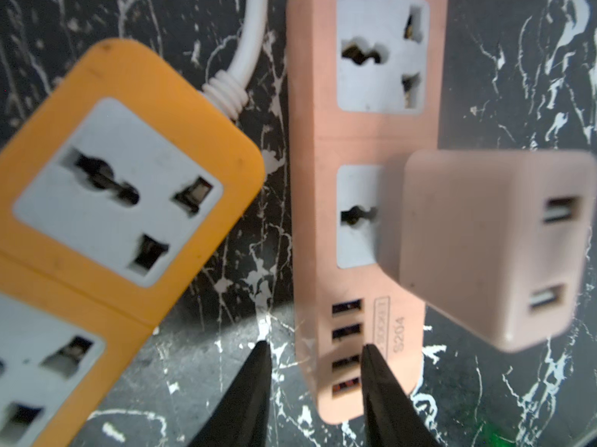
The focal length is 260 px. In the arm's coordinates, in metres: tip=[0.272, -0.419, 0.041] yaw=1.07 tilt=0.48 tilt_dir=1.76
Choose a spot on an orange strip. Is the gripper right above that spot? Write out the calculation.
Orange strip: pixel (138, 76)
Going straight down, the gripper lands at: (319, 358)
Gap right in the image: about -0.047 m
Gap up in the image: about 0.086 m
Image right, in the arm's axes = (cos(yaw), sin(yaw)) = (cos(1.07), sin(1.07)) = (0.480, 0.877)
Image up, in the arm's axes = (-sin(yaw), cos(yaw)) = (-0.877, 0.480)
Move = gap right * image right + gap up * image up = -0.047 * (0.480, 0.877) + 0.086 * (-0.877, 0.480) = (-0.098, 0.000) m
Goal = tip + move = (0.272, -0.419) + (-0.098, 0.000) = (0.174, -0.419) m
Length of the move = sqrt((-0.098)^2 + 0.000^2) = 0.098 m
Lined up (within 0.02 m)? 0.098 >= 0.02, so no
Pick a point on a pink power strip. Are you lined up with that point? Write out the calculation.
Pink power strip: pixel (361, 148)
Going straight down, the gripper lands at: (319, 358)
Gap right in the image: about 0.011 m
Gap up in the image: about 0.071 m
Image right, in the arm's axes = (cos(yaw), sin(yaw)) = (cos(1.07), sin(1.07)) = (0.480, 0.877)
Image up, in the arm's axes = (-sin(yaw), cos(yaw)) = (-0.877, 0.480)
Move = gap right * image right + gap up * image up = 0.011 * (0.480, 0.877) + 0.071 * (-0.877, 0.480) = (-0.057, 0.044) m
Goal = tip + move = (0.272, -0.419) + (-0.057, 0.044) = (0.215, -0.375) m
Length of the move = sqrt((-0.057)^2 + 0.044^2) = 0.072 m
Lined up (within 0.02 m)? 0.072 >= 0.02, so no
